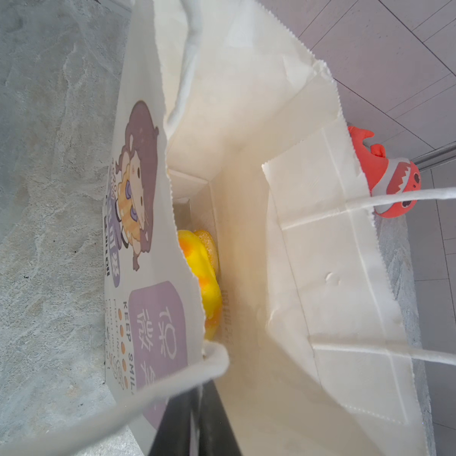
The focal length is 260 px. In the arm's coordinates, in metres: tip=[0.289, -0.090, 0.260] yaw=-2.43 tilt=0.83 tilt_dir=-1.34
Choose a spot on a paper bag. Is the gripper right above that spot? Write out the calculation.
Paper bag: pixel (255, 163)
Going straight down, the gripper lands at: (156, 364)
Error right in the picture ≈ 0.105 m
Error up in the picture ≈ 0.148 m
Picture right, in the arm's axes = (cos(yaw), sin(yaw)) = (cos(-2.43), sin(-2.43)) = (-0.757, -0.653)
Picture up, in the arm's axes = (-sin(yaw), cos(yaw)) = (0.653, -0.757)
Move = error right × picture right + error up × picture up = 0.105 × (-0.757, -0.653) + 0.148 × (0.653, -0.757) = (0.017, -0.181) m
Goal = tip + move = (0.289, -0.090) + (0.017, -0.181) = (0.306, -0.271) m
Length of the move = √(0.017² + (-0.181)²) = 0.182 m
Lined up (within 0.02 m)? 0.182 ≥ 0.02, so no
